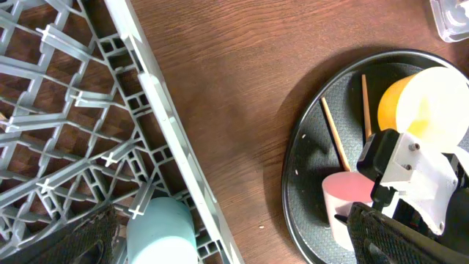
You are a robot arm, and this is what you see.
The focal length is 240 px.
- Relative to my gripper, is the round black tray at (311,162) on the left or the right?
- right
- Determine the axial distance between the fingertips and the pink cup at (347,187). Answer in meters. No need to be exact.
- 0.16 m
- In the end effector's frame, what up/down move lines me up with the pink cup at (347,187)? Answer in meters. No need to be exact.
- down: 0.12 m
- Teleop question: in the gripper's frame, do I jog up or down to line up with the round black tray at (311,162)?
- down
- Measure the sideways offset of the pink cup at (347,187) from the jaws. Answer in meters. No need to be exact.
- right: 0.14 m
